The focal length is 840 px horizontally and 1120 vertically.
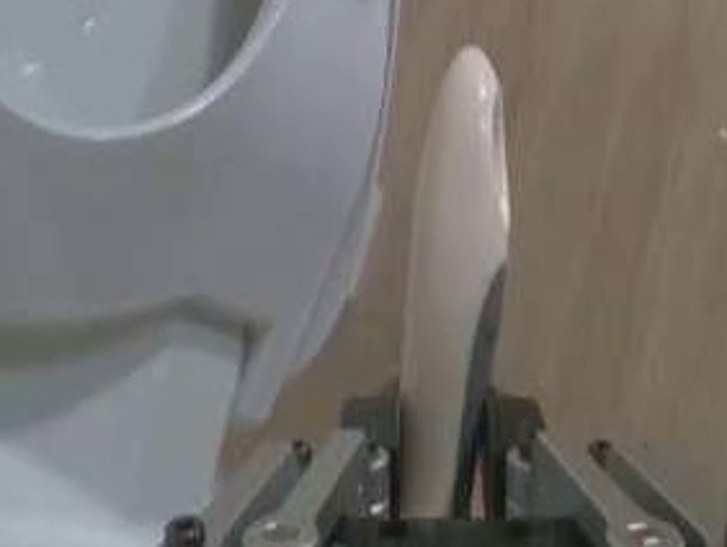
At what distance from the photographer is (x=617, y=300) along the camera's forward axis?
0.70 m

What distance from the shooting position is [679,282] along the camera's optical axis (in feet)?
2.19

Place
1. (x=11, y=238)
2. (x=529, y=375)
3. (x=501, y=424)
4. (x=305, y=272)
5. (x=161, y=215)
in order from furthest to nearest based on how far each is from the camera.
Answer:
(x=529, y=375), (x=305, y=272), (x=161, y=215), (x=11, y=238), (x=501, y=424)

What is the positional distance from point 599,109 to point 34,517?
0.53 meters

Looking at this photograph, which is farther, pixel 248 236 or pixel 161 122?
pixel 248 236

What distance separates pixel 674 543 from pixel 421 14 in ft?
2.57

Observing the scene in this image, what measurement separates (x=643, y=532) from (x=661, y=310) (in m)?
0.57

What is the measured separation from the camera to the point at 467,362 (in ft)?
0.65

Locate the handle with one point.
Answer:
(452, 212)

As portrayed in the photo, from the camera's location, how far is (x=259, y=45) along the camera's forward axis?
41.4 cm

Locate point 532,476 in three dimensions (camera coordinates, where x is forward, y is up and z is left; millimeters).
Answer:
(178, -31, -35)

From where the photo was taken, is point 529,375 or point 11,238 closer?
point 11,238

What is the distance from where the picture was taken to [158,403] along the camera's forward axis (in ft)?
1.45

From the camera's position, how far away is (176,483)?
0.46 meters

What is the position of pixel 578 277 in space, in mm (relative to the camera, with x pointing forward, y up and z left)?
(721, -1, -185)

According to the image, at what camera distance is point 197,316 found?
0.45 meters

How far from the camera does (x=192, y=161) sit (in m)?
0.41

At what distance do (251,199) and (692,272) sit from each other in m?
0.39
